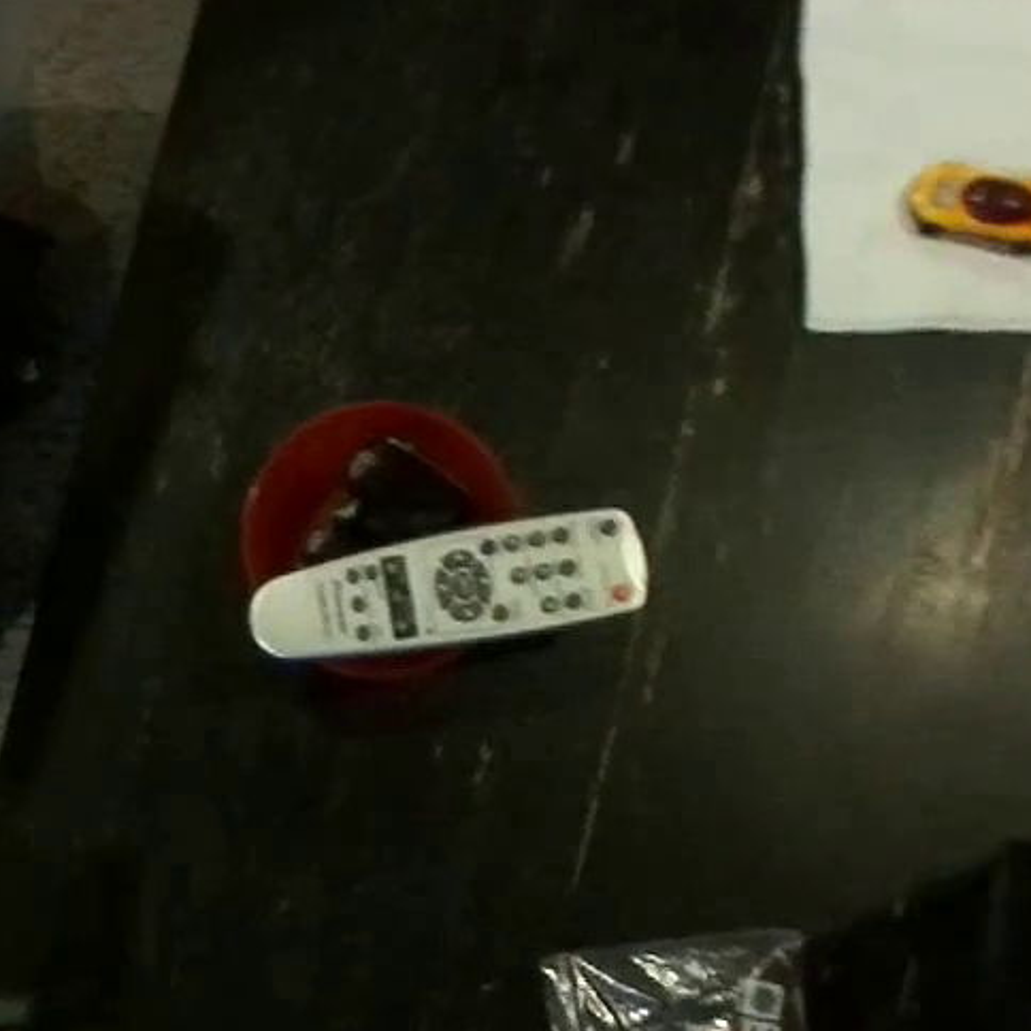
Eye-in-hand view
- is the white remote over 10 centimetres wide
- no
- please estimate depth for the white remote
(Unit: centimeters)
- 62.8 centimetres
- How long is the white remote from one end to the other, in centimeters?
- 16.0 centimetres
